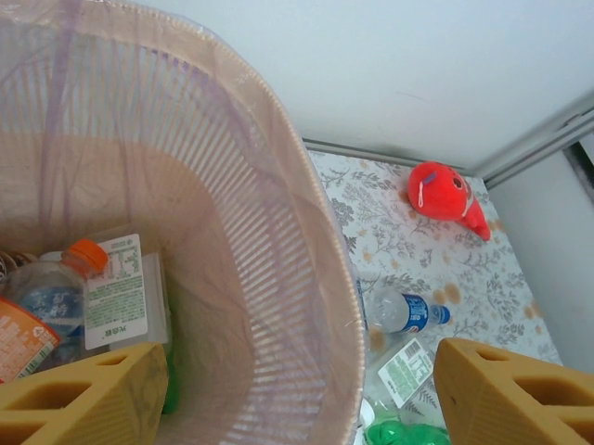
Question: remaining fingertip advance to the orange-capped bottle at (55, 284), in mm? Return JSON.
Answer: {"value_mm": 186}

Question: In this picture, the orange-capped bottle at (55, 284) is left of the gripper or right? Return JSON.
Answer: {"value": "left"}

